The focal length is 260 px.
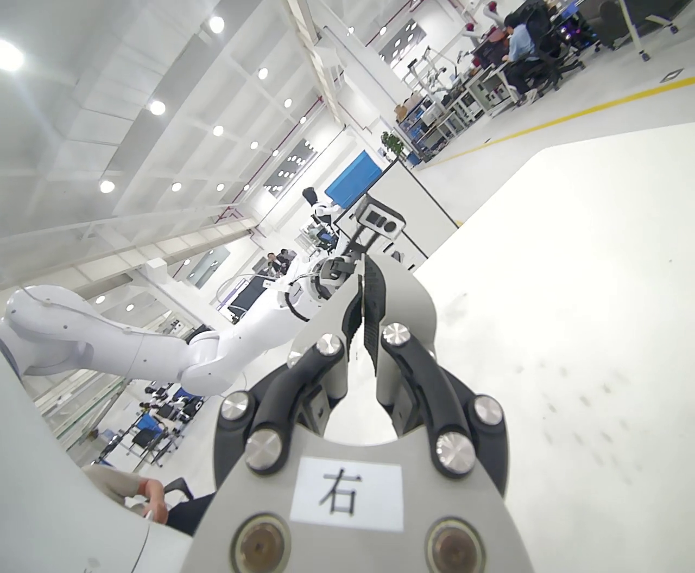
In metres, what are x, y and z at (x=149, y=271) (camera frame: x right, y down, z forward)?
(-3.906, 0.032, 4.722)

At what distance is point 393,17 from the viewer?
5664mm

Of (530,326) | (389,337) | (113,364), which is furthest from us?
(113,364)

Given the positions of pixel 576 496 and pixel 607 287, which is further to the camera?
pixel 607 287

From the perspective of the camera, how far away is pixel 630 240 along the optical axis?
0.832 feet

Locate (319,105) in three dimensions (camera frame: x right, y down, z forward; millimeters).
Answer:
(-864, -4121, 6402)

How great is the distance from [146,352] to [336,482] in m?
0.58

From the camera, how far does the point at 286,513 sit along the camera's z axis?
0.182 feet

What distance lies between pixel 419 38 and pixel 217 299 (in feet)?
25.81

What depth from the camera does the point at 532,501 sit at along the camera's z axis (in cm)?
17.3

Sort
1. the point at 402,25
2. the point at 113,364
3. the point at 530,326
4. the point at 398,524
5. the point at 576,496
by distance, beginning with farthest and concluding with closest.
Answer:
the point at 402,25 > the point at 113,364 > the point at 530,326 > the point at 576,496 > the point at 398,524

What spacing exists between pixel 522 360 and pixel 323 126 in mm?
7405

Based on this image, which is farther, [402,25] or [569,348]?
[402,25]

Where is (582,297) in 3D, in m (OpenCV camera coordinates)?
(0.230, 0.028, 0.255)

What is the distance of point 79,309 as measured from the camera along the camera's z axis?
0.42 metres

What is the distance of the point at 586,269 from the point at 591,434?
0.570ft

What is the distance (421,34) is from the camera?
225.75 inches

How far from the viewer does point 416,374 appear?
0.08 metres

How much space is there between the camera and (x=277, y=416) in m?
0.07

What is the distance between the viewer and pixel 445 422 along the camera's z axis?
70 millimetres

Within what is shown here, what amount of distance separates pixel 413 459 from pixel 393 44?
25.912ft

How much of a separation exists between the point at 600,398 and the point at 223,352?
22.01 inches

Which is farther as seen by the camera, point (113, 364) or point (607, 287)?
point (113, 364)
